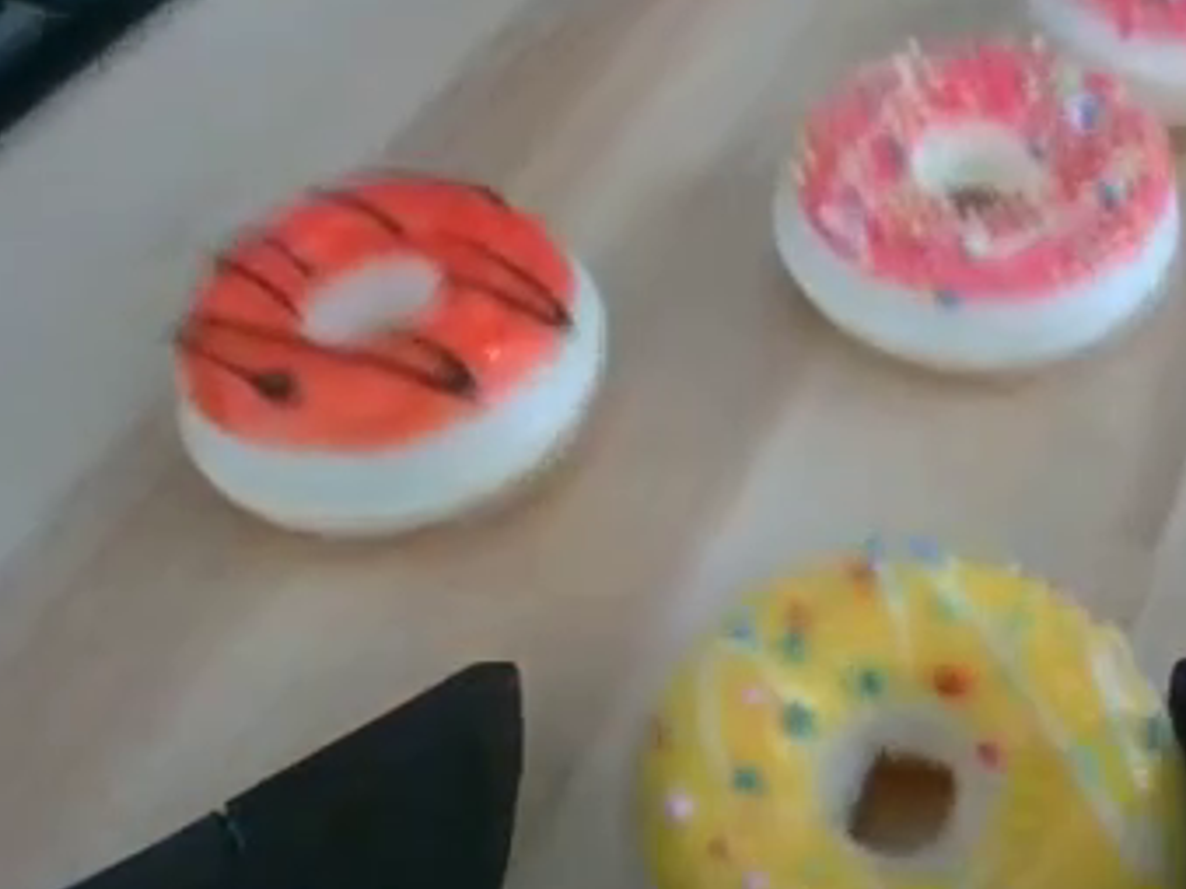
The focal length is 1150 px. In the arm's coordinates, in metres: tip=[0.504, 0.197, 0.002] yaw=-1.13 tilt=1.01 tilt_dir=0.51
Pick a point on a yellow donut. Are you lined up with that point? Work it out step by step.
Yellow donut: pixel (914, 824)
Going straight down, the gripper lands at: (874, 722)
Error right in the picture ≈ 0.003 m
Error up in the picture ≈ -0.012 m
Picture right, in the arm's axes = (cos(yaw), sin(yaw)) = (cos(-1.13), sin(-1.13)) = (0.427, -0.904)
Picture up, in the arm's axes = (-sin(yaw), cos(yaw)) = (0.904, 0.427)
Move = error right × picture right + error up × picture up = 0.003 × (0.427, -0.904) + (-0.012) × (0.904, 0.427) = (-0.010, -0.008) m
New position = tip + move = (0.504, 0.197) + (-0.010, -0.008) = (0.494, 0.189) m
Distance to move = √((-0.010)² + (-0.008)²) = 0.013 m
Lined up (within 0.02 m)? 0.013 < 0.02, so yes
